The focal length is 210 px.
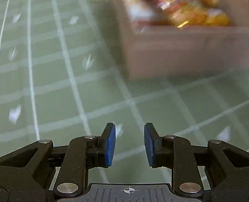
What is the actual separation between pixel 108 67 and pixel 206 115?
0.406 ft

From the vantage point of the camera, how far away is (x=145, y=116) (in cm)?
20.6

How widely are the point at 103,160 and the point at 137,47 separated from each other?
127mm

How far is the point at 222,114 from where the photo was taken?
0.210 meters

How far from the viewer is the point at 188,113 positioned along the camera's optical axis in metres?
0.210

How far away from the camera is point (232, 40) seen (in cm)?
20.4

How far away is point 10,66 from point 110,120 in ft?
0.493

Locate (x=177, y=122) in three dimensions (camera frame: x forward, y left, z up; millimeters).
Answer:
(203, -52, -22)

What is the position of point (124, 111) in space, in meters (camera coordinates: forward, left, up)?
(0.209, 0.000, -0.011)

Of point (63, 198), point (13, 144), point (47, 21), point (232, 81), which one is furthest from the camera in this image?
point (47, 21)

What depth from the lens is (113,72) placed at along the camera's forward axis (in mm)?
239

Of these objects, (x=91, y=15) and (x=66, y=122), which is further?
(x=91, y=15)

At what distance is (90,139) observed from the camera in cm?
9.9

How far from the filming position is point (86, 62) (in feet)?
0.811

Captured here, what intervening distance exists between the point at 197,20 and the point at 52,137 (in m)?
0.231

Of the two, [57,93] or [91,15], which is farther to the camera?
[91,15]

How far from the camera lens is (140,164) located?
177 mm
